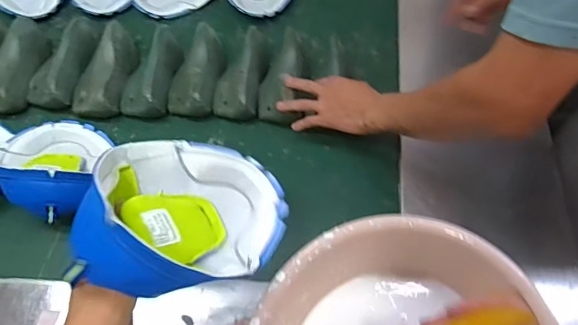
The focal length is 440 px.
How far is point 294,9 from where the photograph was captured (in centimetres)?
92.9

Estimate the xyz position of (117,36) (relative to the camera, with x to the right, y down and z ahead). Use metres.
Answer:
(-0.298, -0.222, 0.844)

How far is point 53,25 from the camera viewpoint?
3.139 ft

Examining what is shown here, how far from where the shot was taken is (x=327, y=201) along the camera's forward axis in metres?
0.66

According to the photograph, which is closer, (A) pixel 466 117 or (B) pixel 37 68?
(A) pixel 466 117

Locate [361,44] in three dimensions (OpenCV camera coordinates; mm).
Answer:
(145, -231, 858)

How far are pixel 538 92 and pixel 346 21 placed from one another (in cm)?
58.1

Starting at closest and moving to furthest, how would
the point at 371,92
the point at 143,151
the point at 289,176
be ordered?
the point at 143,151 → the point at 371,92 → the point at 289,176

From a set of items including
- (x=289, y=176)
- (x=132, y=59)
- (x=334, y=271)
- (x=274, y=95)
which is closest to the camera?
(x=334, y=271)

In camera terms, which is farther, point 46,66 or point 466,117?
point 46,66

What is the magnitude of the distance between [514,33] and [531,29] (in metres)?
0.02

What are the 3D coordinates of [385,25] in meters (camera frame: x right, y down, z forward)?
(0.193, -0.271, 0.863)

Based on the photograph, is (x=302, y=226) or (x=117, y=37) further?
(x=117, y=37)

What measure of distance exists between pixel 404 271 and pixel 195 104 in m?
0.45

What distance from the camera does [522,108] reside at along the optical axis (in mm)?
375

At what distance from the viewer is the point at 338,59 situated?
75.9 cm

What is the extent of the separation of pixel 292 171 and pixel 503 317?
1.559 ft

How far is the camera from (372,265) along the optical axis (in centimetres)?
52.5

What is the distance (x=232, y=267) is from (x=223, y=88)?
454mm

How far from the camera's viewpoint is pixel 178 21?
0.95 meters

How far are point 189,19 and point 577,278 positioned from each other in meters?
0.84

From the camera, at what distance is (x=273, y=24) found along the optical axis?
903 millimetres

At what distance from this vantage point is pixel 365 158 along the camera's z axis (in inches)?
27.74
